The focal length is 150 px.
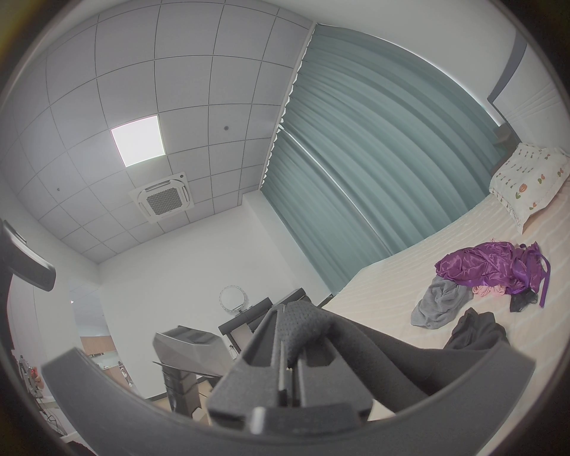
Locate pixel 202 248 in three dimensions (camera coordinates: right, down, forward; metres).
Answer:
(-1.704, 0.423, 2.944)

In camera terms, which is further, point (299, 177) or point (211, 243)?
point (211, 243)

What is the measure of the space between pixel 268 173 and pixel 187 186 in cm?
160.4

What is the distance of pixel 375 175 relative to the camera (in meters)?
1.48

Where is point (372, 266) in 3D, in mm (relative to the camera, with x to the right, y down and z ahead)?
(948, 415, 1497)

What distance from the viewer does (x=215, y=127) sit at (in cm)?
175.8

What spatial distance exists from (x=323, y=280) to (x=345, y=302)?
1.92m

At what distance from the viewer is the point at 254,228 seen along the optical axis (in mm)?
3434

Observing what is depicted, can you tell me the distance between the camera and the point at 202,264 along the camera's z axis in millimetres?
2802

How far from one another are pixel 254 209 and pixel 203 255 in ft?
4.77

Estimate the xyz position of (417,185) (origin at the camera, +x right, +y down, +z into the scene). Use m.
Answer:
(1.274, -0.407, 1.158)

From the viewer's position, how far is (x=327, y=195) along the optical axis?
6.950 ft

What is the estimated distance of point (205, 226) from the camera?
3187 millimetres

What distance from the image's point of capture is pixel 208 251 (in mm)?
2957

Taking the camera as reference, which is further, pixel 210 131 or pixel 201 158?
pixel 201 158

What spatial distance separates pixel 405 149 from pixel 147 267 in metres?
4.42

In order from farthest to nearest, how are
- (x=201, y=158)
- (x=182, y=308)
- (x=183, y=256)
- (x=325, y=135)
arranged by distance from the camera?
(x=183, y=256), (x=182, y=308), (x=201, y=158), (x=325, y=135)

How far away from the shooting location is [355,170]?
1.65 meters

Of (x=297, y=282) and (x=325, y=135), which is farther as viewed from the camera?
(x=297, y=282)

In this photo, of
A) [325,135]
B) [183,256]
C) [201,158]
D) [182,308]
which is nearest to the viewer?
[325,135]

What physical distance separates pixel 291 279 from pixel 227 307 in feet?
4.42

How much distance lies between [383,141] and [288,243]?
242.2cm

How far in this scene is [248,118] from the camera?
1918 mm
